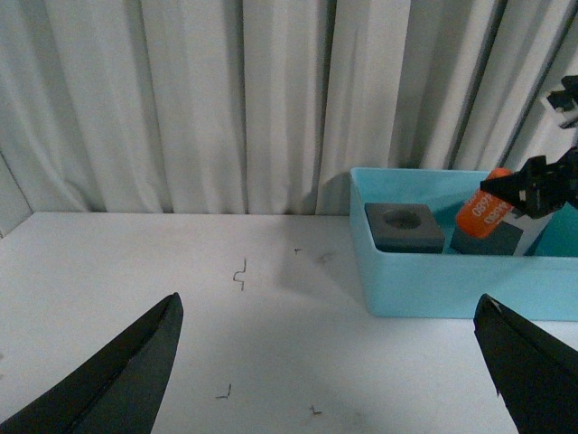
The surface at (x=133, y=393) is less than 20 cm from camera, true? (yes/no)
Yes

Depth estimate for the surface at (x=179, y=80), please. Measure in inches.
20.0 in

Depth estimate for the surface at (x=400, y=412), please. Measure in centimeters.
34.5 cm

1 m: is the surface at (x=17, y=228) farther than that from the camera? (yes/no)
No

